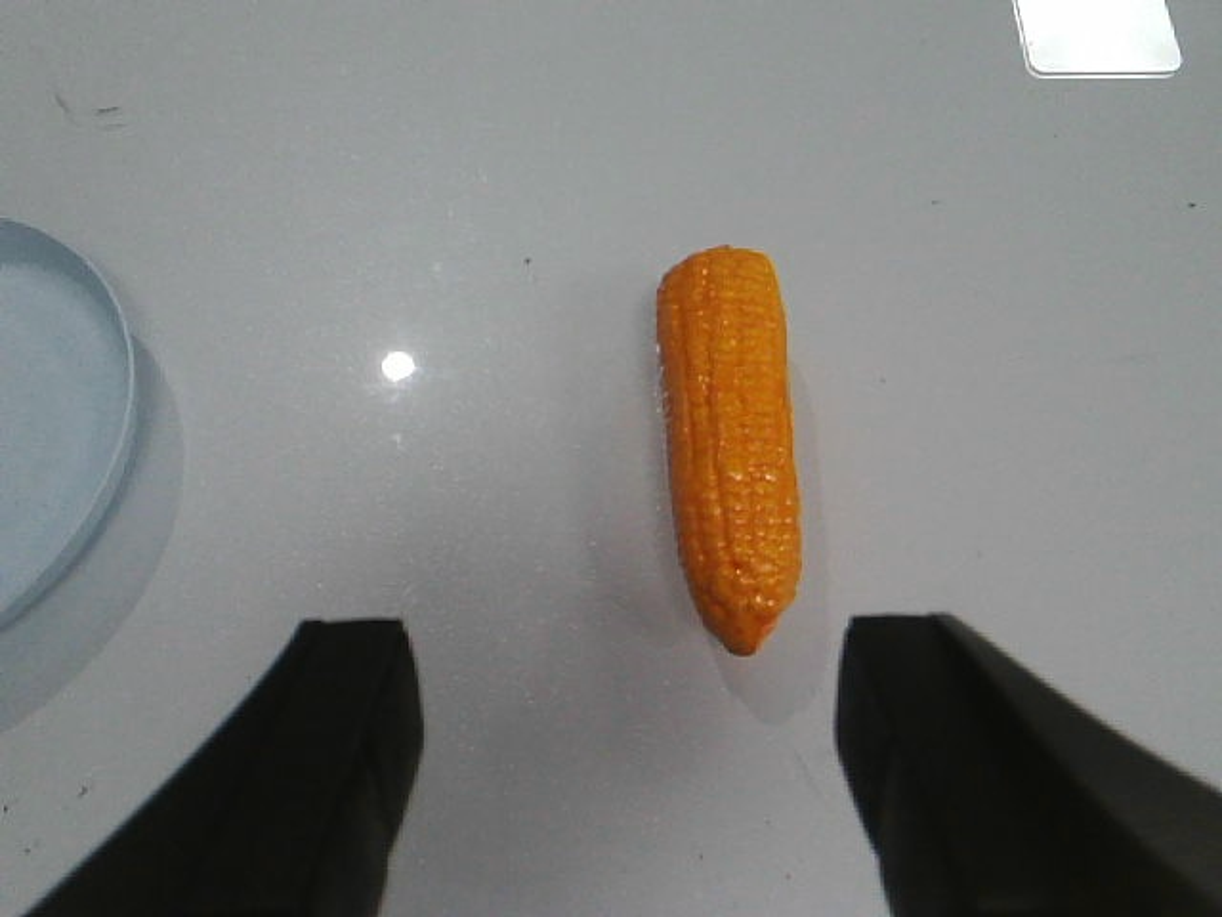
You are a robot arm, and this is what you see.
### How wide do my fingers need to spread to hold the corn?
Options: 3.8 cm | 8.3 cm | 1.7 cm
3.8 cm

